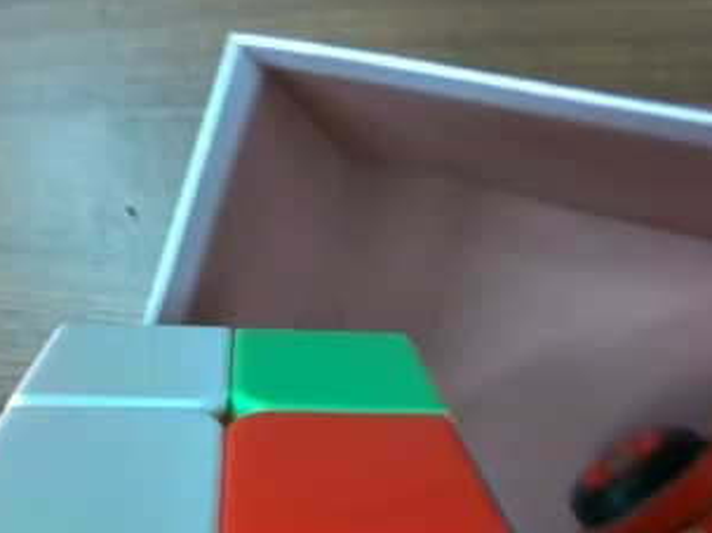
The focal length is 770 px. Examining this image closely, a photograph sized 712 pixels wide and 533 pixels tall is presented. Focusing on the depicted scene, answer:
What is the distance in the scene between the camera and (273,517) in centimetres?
6.6

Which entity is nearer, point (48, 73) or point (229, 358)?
point (229, 358)

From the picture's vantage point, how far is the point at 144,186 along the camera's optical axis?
9.82 inches

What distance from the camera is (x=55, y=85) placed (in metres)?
0.26

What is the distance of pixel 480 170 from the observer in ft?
0.67

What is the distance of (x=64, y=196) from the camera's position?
25.5 cm

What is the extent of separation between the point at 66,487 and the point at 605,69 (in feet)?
0.65

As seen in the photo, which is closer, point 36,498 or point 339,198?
point 36,498

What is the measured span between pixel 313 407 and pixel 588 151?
9.3 centimetres

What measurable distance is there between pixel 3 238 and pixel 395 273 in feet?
0.46

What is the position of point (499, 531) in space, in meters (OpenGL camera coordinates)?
(0.012, -0.022, -0.068)

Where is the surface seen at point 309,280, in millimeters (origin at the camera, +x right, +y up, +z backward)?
(-14, -4, -223)

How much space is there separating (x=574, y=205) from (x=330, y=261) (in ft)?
0.23

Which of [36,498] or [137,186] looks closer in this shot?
[36,498]

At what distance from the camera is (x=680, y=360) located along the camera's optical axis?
212 mm

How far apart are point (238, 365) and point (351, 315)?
137 millimetres

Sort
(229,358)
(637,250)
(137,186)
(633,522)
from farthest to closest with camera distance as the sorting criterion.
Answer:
(137,186)
(637,250)
(633,522)
(229,358)

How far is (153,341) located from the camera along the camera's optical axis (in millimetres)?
98

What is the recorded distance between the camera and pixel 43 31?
0.27 m

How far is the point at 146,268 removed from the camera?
0.805ft

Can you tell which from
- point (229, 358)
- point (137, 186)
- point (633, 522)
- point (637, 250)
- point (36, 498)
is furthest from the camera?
point (137, 186)

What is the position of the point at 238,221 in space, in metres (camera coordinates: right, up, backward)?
(-0.027, 0.010, -0.169)

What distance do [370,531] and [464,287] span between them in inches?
6.37
